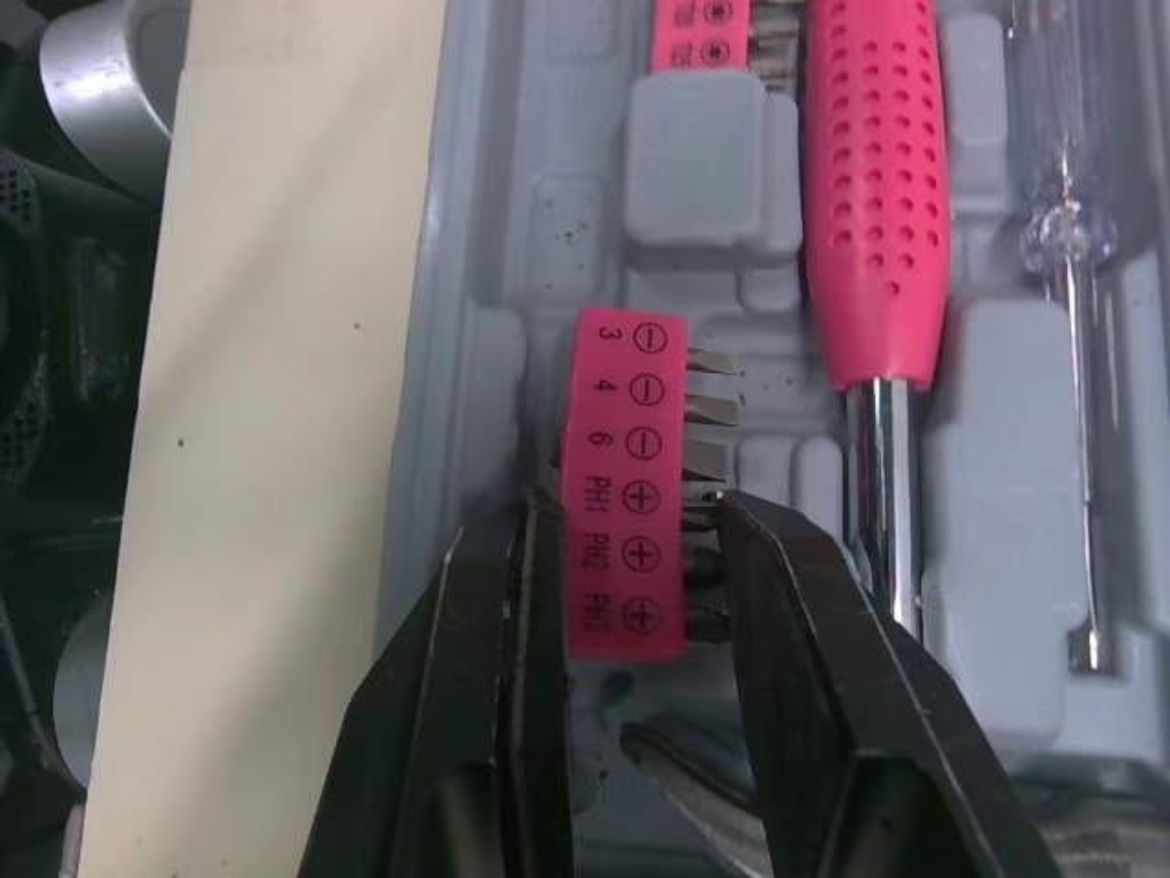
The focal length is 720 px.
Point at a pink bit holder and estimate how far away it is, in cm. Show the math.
Position in the image: (631, 403)
Edges: (623, 310), (623, 661)
Size in pixels = 661 - 310 = 351 px
Physical size ≈ 4.8 cm
Distance = focal length · physical size / size in pixels = 720 · 4.8 / 351 = 9.8 cm
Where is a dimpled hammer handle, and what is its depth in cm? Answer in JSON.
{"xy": [889, 183], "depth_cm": 10.4}
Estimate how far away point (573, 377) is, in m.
0.099
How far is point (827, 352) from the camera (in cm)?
10.8
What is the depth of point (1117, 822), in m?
0.093
